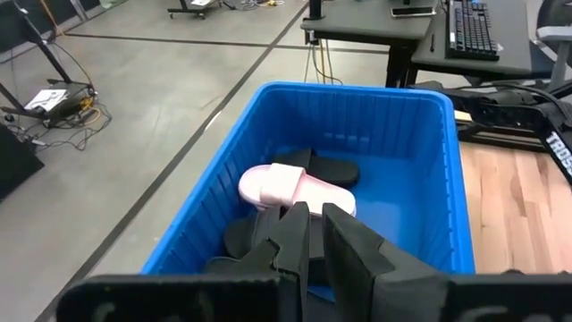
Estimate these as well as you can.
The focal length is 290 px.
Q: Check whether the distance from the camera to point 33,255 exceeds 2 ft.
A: yes
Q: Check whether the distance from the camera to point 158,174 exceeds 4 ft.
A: yes
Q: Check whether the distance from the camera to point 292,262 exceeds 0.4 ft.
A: no
